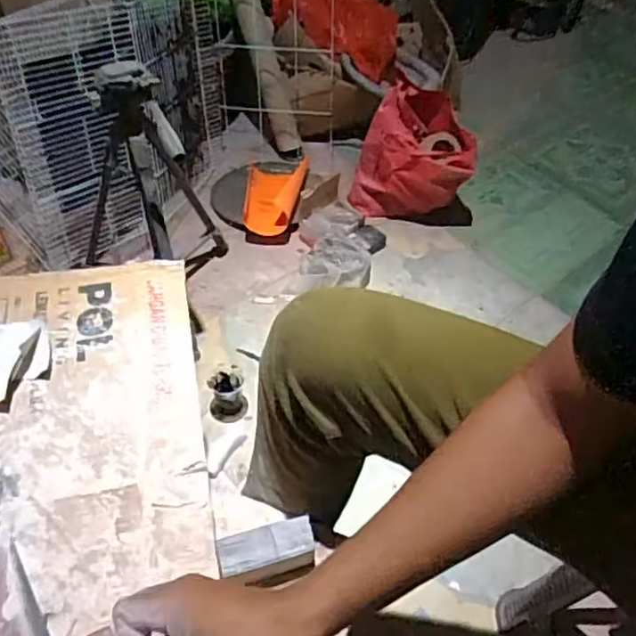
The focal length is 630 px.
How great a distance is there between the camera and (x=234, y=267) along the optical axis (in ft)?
4.67

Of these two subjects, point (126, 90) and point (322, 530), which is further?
point (126, 90)

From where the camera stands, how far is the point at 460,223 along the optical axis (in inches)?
61.04

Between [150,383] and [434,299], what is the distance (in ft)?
2.75

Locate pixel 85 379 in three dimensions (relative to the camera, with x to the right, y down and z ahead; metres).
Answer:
(-0.261, 0.070, 0.723)

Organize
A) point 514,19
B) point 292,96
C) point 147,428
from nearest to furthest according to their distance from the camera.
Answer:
point 147,428, point 292,96, point 514,19

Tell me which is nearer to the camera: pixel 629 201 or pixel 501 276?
pixel 501 276

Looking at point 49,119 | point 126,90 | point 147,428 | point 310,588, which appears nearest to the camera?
point 310,588

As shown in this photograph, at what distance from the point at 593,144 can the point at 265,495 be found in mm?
1580

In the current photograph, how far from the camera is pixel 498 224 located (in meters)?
1.56

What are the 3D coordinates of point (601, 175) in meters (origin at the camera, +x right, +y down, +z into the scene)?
(0.783, -0.394, 1.706)

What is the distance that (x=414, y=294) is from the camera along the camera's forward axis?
141.4 centimetres

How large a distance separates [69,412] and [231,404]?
49.8 centimetres

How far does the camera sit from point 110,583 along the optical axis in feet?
1.93

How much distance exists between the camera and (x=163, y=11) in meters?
1.32

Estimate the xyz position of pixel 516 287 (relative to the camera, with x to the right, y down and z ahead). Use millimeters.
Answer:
(458, -71, 1439)

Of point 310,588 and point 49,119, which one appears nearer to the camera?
point 310,588

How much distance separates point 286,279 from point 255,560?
0.88m

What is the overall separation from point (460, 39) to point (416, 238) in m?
0.95

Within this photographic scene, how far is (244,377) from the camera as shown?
1.18 m

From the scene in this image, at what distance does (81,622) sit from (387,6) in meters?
1.78

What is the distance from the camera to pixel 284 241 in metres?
1.46

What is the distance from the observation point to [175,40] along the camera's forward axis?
135.3cm
